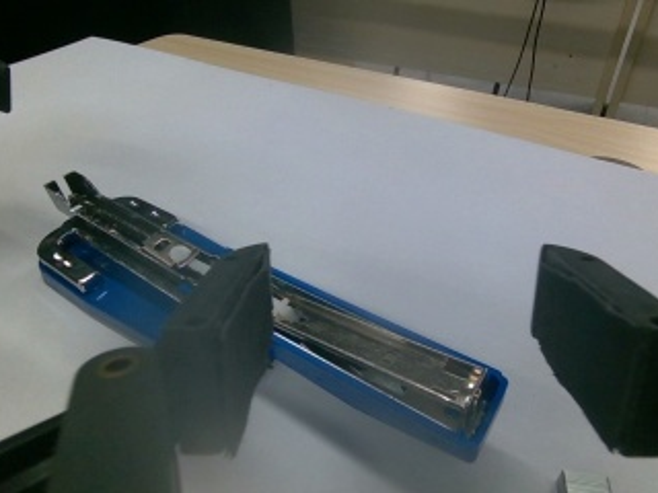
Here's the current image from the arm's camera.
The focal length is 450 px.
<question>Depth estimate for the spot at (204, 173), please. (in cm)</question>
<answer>28.2</answer>
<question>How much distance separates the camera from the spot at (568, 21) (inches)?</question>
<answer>43.9</answer>
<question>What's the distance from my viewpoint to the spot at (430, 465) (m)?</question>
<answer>0.138</answer>
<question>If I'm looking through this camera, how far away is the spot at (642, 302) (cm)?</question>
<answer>6.6</answer>
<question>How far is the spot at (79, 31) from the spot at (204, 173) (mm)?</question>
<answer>716</answer>
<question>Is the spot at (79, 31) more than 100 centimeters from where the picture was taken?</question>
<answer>No</answer>
